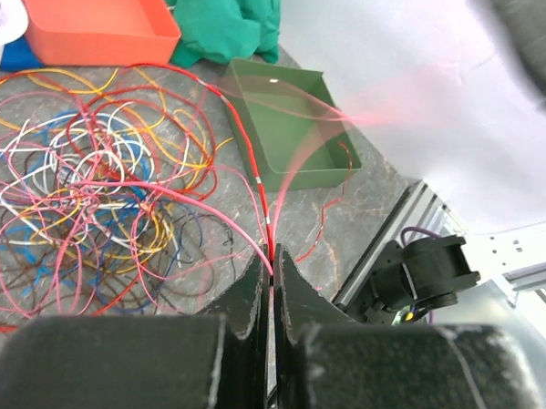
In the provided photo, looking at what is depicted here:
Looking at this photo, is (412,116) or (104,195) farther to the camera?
(412,116)

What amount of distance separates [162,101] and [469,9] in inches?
19.61

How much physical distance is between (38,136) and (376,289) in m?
0.48

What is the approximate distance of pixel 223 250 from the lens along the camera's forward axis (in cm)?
45.4

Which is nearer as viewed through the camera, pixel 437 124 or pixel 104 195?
pixel 104 195

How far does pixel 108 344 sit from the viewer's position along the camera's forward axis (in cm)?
3.2

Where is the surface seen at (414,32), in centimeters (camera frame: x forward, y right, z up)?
(62.0, 24.7, 30.1)

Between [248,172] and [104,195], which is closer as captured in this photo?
[104,195]

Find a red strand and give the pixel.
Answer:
(259,183)

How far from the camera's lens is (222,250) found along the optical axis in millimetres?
454

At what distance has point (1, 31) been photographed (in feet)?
1.02

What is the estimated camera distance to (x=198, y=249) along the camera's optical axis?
0.44 metres

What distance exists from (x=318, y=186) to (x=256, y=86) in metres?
0.20

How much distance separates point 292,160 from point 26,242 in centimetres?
37.8

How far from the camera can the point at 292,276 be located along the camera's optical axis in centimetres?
10.6

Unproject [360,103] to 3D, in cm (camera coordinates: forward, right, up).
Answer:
(74.0, 18.1, 21.0)

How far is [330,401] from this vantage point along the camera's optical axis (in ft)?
0.09

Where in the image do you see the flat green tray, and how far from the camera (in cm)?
[285, 127], 61.7 cm

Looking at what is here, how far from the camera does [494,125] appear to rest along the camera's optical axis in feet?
2.04
